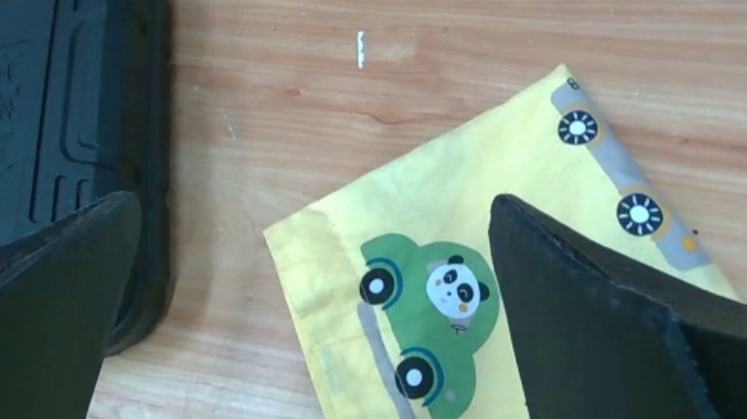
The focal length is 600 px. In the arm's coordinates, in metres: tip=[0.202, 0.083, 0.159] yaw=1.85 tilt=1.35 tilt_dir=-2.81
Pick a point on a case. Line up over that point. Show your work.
Case: at (22, 107)
Spot straight below the gripper: (387, 313)
Gap right in the image ≈ -0.178 m
Gap up in the image ≈ 0.099 m
Image right, in the arm's axes = (cos(yaw), sin(yaw)) = (cos(1.85), sin(1.85)) = (-0.276, 0.961)
Image up, in the arm's axes = (-sin(yaw), cos(yaw)) = (-0.961, -0.276)
Move = gap right × image right + gap up × image up = -0.178 × (-0.276, 0.961) + 0.099 × (-0.961, -0.276) = (-0.046, -0.198) m
New position = tip + move = (0.202, 0.083) + (-0.046, -0.198) = (0.156, -0.115) m
Distance to move = √((-0.046)² + (-0.198)²) = 0.203 m
Lined up before moving (within 0.02 m)? 0.203 ≥ 0.02, so no
